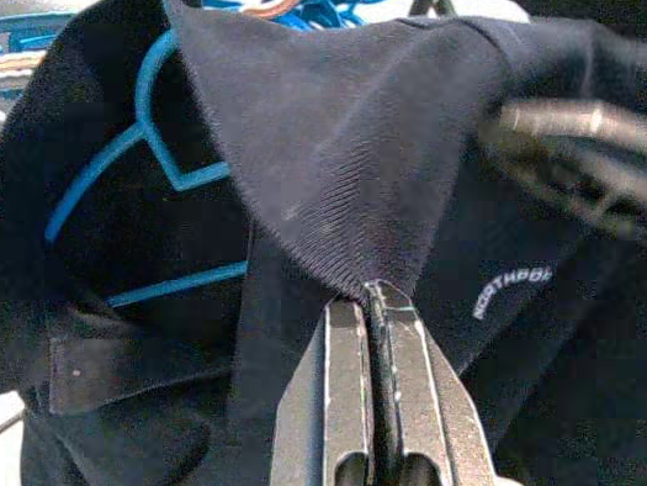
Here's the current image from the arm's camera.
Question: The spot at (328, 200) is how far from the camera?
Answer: Looks like 9.6 centimetres.

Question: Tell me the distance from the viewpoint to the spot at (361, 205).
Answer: Close to 9.8 centimetres.

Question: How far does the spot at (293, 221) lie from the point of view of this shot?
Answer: Roughly 9.5 centimetres.

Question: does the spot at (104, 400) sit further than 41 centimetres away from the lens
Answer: No.

